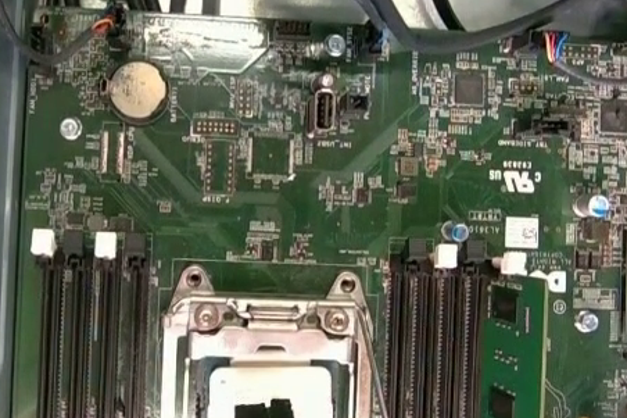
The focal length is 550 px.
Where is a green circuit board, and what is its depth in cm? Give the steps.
Pixel: (482, 140)
Opposite edges: (19, 265), (622, 274)
Span in the image = sqrt((622 - 19)^2 + (274 - 265)^2) = 603 px
Physical span ≈ 22.4 cm
Depth = focal length * physical span / span in the image = 550 * 22.4 / 603 = 20.4 cm
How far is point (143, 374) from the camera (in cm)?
19.5
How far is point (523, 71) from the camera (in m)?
0.207
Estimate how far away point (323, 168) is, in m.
0.202
